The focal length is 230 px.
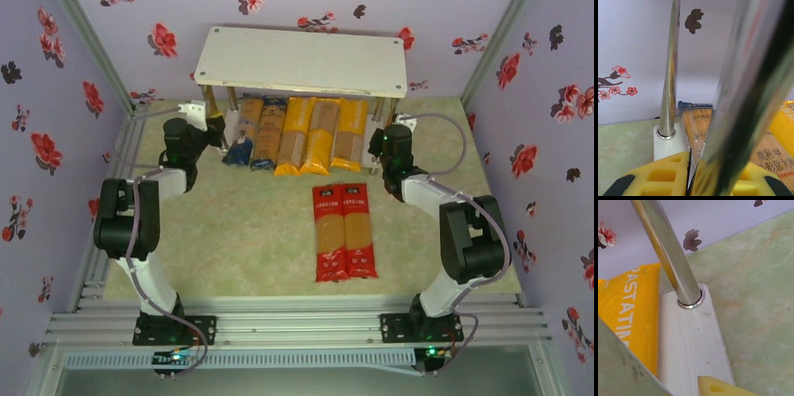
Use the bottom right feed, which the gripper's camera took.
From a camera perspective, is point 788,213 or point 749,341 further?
point 788,213

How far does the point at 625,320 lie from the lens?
221 millimetres

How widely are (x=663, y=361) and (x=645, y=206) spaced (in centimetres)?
13.7

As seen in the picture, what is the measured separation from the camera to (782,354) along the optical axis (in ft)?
0.829

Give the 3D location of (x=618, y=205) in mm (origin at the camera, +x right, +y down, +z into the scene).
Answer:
(-112, -133, 316)

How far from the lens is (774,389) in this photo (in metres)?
0.232

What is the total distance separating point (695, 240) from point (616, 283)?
174 mm

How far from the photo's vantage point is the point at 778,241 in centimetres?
36.1

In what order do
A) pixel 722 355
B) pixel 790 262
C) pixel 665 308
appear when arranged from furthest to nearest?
pixel 790 262
pixel 665 308
pixel 722 355

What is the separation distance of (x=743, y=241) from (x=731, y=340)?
183 millimetres

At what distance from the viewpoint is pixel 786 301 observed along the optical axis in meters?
0.291

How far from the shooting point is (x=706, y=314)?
0.235m

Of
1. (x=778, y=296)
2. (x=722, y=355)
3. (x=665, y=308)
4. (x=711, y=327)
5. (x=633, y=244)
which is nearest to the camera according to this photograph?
(x=722, y=355)

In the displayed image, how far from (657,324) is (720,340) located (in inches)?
2.55

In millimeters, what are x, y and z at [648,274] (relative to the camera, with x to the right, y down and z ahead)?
(-58, -29, 273)

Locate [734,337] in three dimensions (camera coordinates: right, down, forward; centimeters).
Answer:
(4.5, 4.7, 27.9)

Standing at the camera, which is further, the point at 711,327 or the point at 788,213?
the point at 788,213

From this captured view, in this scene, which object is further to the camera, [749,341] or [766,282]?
[766,282]

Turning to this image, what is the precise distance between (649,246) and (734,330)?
7.77 inches

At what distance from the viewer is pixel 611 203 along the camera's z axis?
313mm

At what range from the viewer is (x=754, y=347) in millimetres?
265

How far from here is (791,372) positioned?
0.239 metres

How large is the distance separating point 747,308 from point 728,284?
0.169ft
